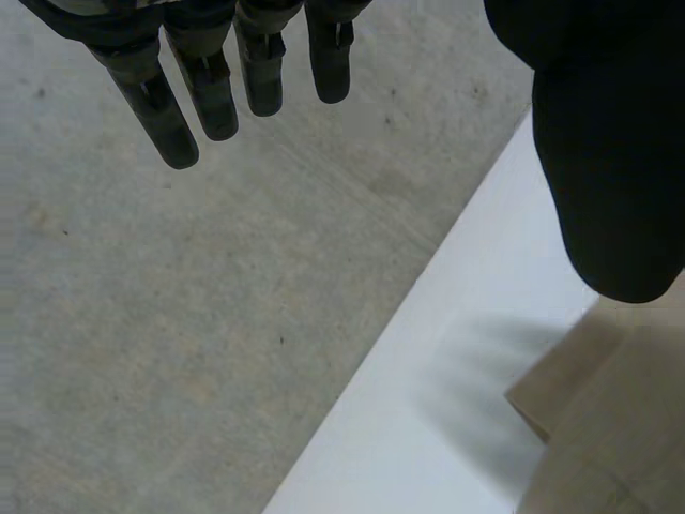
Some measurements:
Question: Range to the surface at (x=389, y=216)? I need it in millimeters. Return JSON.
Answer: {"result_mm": 546}

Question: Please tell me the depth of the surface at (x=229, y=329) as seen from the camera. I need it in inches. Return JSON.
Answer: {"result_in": 19.9}

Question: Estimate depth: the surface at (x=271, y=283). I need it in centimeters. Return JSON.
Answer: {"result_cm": 51.6}

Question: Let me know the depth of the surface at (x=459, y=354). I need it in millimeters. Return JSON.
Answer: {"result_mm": 334}

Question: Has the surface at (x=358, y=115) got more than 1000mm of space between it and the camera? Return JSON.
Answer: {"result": false}

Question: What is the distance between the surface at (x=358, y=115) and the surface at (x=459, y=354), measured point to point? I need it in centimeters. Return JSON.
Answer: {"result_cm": 34.4}

